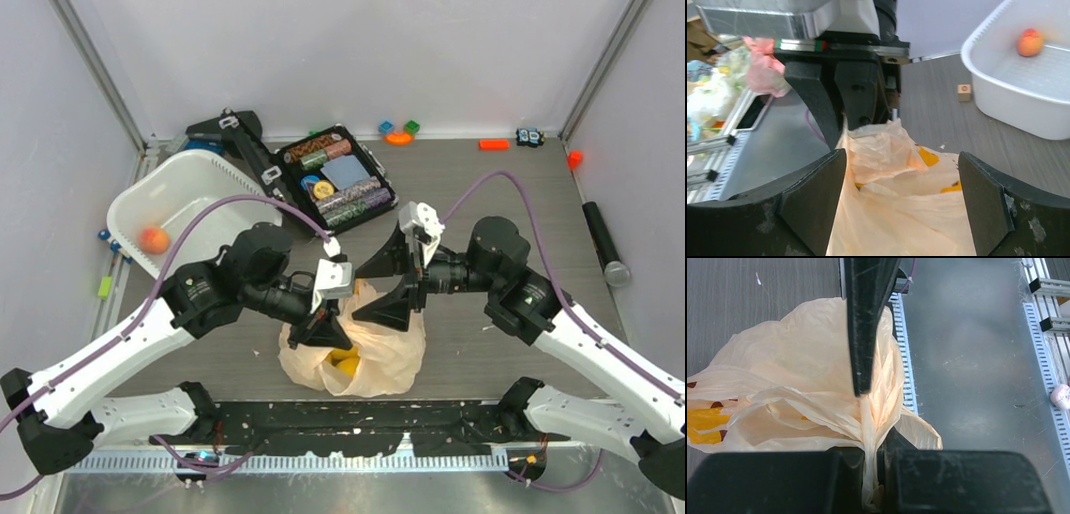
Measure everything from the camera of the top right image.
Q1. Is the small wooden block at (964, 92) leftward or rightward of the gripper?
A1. right

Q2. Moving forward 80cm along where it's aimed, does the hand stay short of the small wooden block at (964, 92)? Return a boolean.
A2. False

